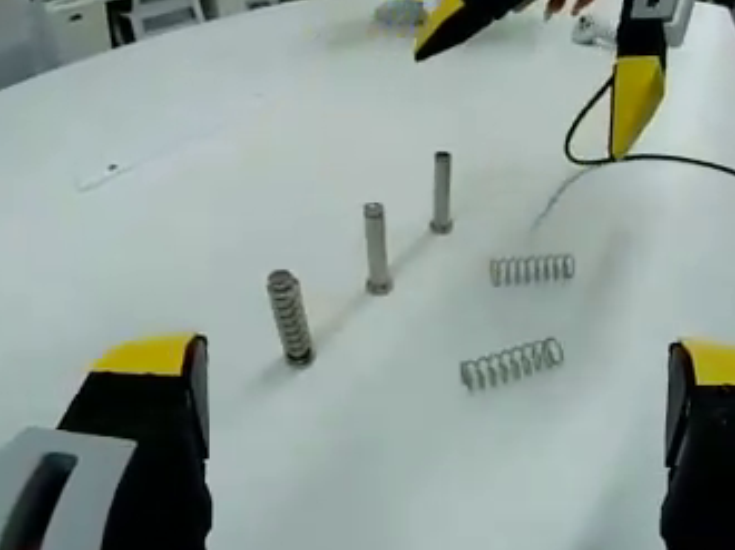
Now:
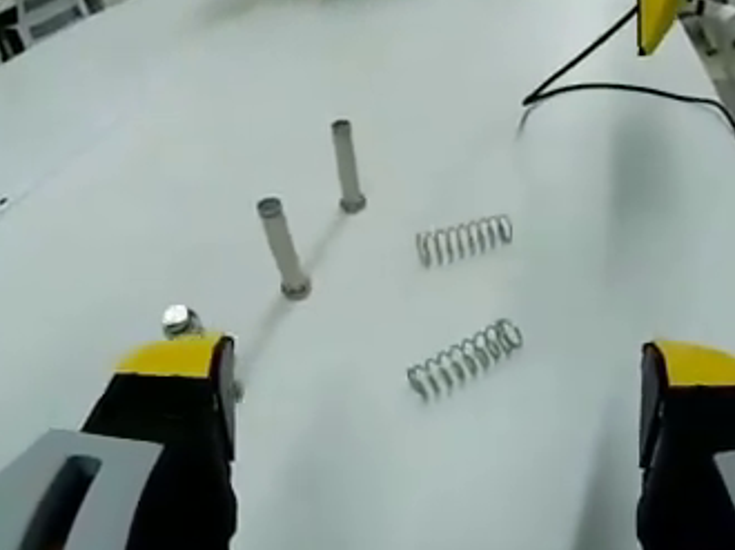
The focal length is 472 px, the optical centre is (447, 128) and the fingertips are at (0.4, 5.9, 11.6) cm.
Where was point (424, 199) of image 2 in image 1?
[502, 231]
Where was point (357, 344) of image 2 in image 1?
[424, 338]
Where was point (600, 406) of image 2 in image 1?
[626, 423]
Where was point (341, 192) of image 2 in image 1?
[433, 214]
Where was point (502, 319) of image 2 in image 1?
[550, 338]
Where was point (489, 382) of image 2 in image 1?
[530, 388]
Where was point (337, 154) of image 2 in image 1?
[435, 181]
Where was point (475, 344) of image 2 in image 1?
[523, 352]
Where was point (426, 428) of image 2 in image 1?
[471, 420]
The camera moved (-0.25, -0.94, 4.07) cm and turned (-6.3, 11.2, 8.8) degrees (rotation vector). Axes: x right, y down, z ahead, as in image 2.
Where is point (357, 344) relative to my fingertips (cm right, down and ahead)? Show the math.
Same point in image 1: (424, 338)
Lens distortion: significant, but it mostly cancels in the depth
Without the rotation = (424, 338) rotated by (6.3, -11.2, -8.8) degrees = (361, 290)
Parallax in y = 290 - 344 = -54 px
Pixels from centre = 290 - 128 = 162 px
Depth = (focal length × move down - pixels from centre × move ahead) / parallax = (472 × (-0.94) - 162 × 4.07) / (-54) = (-443.68 - 659.34) / (-54) = -1103.02 / (-54) = 20.4 cm
Right of the camera ≈ -4.2 cm
Down from the camera ≈ 10.2 cm
Offset = (right, down, depth) - fingertips = (-4.2, 10.2, 20.4) - (0.4, 5.9, 11.6) = (-4.6, 4.3, 8.8) cm
Is that point where the fingertips would close? no
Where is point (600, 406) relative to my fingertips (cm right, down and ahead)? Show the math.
Same point in image 1: (626, 423)
Lens distortion: too large to triangulate
Depth by eye ≈ 16.5 cm
Right of the camera ≈ 6.4 cm
Down from the camera ≈ 11.6 cm
Offset = (right, down, depth) - fingertips = (6.4, 11.6, 16.5) - (0.4, 5.9, 11.6) = (6.0, 5.7, 4.9) cm
Is that point where the fingertips would close? no
